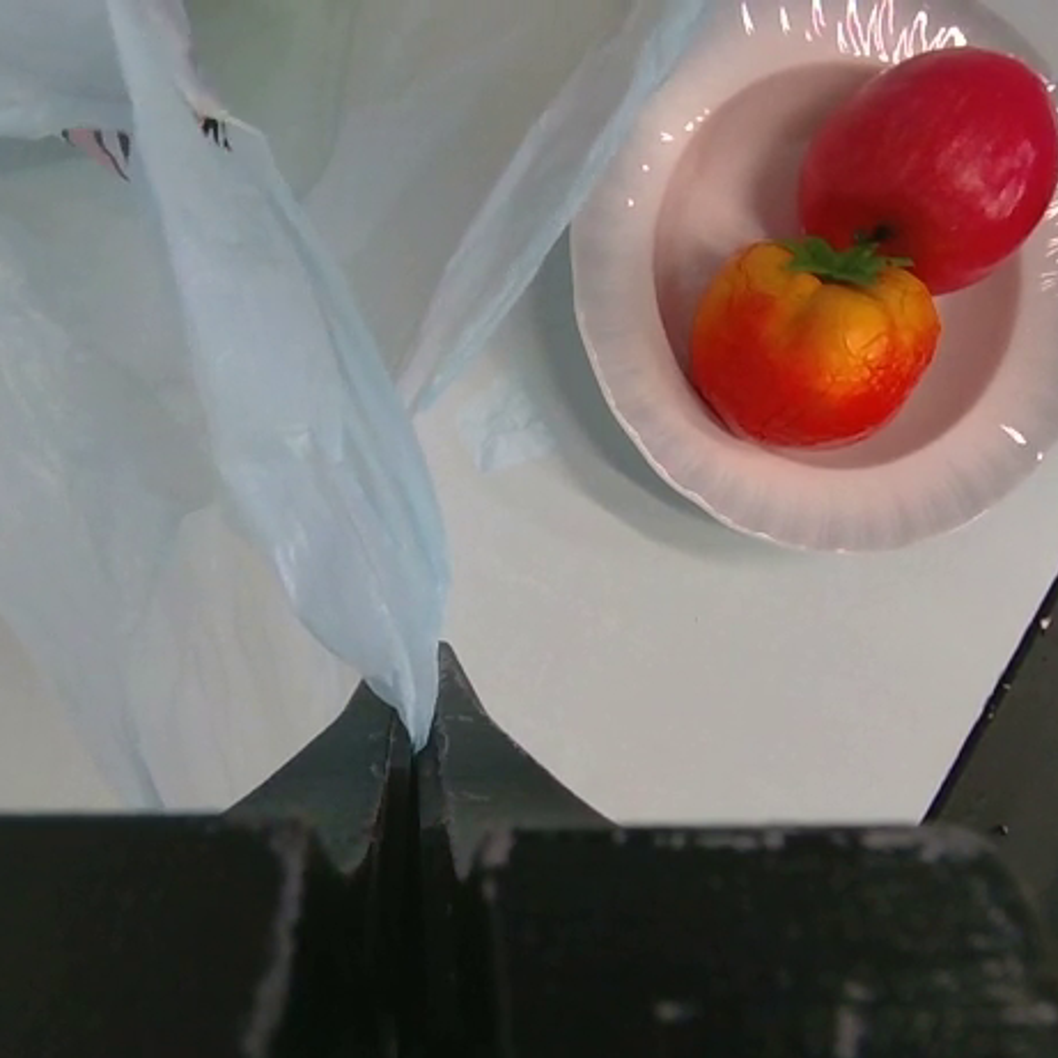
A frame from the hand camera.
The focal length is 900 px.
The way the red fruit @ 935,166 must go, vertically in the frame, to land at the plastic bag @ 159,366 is down.
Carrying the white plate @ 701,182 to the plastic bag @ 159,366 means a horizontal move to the left in the frame.
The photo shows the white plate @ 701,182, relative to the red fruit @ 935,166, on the left.
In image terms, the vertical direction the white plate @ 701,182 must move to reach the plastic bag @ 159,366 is down.
